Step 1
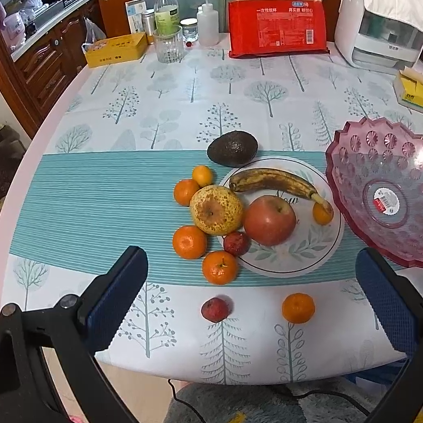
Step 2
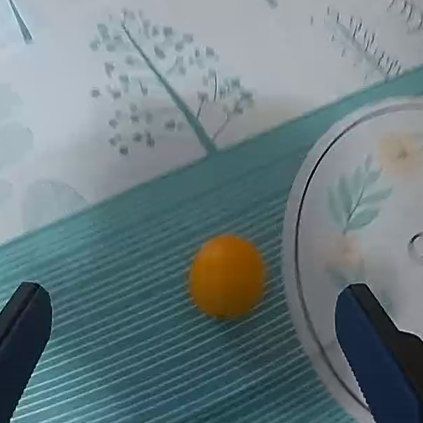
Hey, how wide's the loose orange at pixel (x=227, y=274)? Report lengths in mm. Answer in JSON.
{"estimate_mm": 33}
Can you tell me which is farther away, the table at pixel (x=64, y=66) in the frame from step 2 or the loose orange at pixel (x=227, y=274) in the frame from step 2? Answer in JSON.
{"estimate": "table"}
